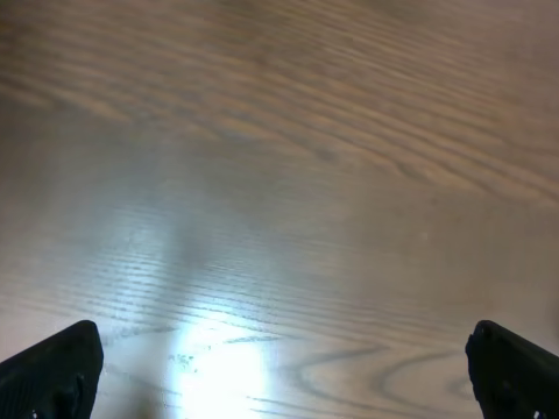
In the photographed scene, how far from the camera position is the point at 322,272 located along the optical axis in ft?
1.21

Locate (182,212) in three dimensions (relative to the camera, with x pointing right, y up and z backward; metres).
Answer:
(-0.086, -0.003, -0.334)

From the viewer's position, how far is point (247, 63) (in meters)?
0.32

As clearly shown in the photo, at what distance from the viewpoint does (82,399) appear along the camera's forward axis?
0.299 ft

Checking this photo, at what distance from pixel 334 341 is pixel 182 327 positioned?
15.4 cm

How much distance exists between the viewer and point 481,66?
35.3cm

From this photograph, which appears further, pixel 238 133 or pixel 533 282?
pixel 533 282

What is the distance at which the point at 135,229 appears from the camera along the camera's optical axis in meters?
0.33

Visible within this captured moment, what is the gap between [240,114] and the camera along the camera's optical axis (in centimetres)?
32.5

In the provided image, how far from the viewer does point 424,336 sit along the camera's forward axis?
1.336 ft

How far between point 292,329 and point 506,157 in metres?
0.28

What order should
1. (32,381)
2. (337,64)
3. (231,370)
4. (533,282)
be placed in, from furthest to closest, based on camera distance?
(533,282) → (231,370) → (337,64) → (32,381)

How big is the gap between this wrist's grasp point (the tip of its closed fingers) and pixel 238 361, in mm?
306

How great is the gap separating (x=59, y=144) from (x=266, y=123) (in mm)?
169

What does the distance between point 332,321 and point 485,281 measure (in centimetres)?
17.3

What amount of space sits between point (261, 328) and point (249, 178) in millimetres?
149

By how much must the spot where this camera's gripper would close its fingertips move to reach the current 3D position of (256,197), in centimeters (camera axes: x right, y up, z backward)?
(-2.0, 4.5, -24.8)

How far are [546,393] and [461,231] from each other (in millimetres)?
352

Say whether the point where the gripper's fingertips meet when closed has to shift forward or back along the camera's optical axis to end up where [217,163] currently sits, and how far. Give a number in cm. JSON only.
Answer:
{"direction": "forward", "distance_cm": 23.5}

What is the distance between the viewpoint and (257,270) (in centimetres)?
35.8

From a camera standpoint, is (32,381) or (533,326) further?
(533,326)

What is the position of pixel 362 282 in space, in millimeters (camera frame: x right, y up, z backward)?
(84, -73, -380)

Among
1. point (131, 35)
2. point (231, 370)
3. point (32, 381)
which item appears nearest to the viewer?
point (32, 381)

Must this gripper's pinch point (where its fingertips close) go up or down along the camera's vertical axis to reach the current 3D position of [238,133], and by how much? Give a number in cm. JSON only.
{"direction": "up", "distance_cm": 10.0}

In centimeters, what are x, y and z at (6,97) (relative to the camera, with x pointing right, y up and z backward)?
(-21.2, 8.7, -29.2)

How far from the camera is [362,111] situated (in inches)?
13.47

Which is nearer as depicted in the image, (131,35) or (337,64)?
(131,35)
